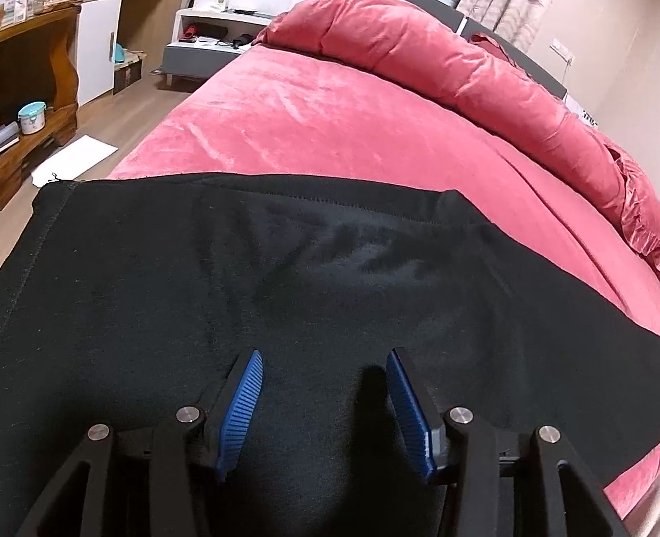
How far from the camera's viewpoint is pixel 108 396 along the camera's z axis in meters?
0.087

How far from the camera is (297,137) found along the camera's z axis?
10.99 inches

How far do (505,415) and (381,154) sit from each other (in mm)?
260

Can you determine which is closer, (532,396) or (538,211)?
(532,396)

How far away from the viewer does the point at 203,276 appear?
0.437 ft

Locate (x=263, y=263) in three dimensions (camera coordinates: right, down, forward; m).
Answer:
(-0.031, -0.002, 0.147)

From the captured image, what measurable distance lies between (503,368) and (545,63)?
2.407 m

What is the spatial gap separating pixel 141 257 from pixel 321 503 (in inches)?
5.09

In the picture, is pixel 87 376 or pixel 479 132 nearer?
pixel 87 376

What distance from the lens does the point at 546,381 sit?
150 millimetres

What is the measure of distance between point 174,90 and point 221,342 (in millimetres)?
1717

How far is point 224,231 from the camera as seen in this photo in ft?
0.501

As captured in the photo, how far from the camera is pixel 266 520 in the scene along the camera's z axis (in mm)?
79

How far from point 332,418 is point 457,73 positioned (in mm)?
697

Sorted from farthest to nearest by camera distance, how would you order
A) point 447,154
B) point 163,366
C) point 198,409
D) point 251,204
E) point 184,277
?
point 447,154 → point 251,204 → point 184,277 → point 163,366 → point 198,409

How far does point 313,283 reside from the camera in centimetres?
14.8

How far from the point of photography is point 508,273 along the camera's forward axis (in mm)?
202

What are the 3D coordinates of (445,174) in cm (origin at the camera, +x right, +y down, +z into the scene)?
(12.9, -10.4, 32.2)

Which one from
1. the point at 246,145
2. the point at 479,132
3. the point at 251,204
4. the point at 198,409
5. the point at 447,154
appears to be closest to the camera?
the point at 198,409

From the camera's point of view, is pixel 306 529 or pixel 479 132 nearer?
pixel 306 529

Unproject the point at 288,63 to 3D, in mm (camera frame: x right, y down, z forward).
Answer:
(-74, -374, 479)

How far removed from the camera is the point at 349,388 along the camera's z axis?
121 mm

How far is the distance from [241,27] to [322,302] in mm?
1757
